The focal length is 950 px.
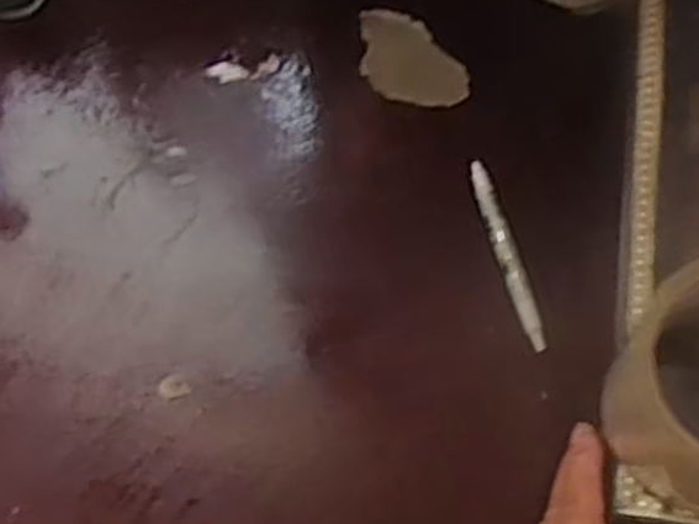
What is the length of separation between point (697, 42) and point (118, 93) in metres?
0.34

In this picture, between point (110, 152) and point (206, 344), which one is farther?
point (110, 152)

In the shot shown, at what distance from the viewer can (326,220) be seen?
1.889 ft

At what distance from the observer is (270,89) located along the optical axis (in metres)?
0.61

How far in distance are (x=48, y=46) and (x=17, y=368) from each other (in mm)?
239

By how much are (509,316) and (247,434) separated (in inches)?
6.32

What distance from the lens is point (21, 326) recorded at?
0.56m

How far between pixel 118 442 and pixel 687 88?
0.34 m

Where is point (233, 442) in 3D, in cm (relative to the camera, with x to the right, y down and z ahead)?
(-6.4, 10.0, 52.0)

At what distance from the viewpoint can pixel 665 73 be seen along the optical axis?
17.69 inches

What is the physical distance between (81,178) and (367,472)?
0.823 ft

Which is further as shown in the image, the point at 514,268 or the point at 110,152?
the point at 110,152

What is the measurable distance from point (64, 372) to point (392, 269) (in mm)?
196

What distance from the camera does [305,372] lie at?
0.53m

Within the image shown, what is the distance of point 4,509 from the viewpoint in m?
0.51

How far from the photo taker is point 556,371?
20.29 inches

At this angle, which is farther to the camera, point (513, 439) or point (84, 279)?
point (84, 279)

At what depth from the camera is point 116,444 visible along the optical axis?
52.5 cm

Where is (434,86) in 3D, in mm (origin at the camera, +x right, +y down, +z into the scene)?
(53, -105, 601)

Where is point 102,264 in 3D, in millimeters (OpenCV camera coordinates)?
(-144, 3, 572)

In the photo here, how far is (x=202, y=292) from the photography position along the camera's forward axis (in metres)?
0.56
